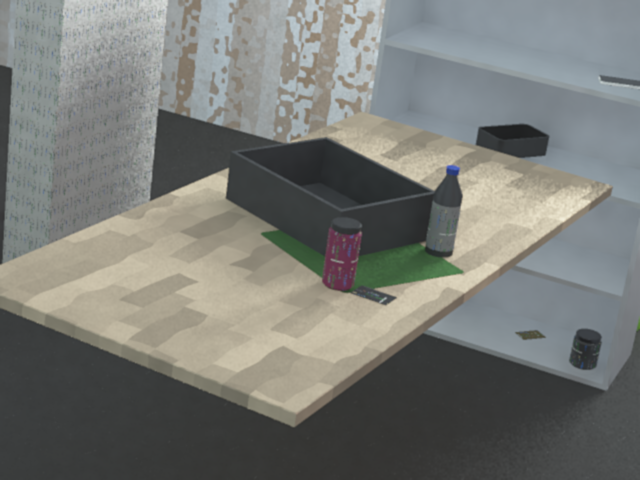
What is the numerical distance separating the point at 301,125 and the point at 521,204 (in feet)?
8.001

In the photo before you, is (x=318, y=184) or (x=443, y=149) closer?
(x=318, y=184)

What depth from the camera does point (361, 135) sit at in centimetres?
417.1

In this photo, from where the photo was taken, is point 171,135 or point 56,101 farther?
point 171,135

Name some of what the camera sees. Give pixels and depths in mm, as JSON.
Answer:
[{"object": "card", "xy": [373, 295], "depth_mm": 3183}, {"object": "jar", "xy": [342, 254], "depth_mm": 3145}]

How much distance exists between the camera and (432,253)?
3.428 metres

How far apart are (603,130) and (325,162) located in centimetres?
119.7

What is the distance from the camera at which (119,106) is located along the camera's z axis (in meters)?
4.708

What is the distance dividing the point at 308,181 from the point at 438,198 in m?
0.467

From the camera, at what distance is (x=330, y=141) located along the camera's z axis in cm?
371.4

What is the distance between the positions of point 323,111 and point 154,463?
2.579m

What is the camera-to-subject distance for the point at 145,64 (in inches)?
187.57

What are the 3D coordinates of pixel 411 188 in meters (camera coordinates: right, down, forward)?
(0.214, -0.120, 3.521)

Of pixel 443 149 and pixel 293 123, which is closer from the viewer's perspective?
pixel 443 149

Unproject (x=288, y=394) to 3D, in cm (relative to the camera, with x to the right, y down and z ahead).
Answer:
(-5.7, 28.1, 273.4)

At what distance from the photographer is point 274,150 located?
3625 mm

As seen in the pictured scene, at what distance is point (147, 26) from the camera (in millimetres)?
4711

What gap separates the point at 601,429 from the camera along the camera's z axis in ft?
14.001
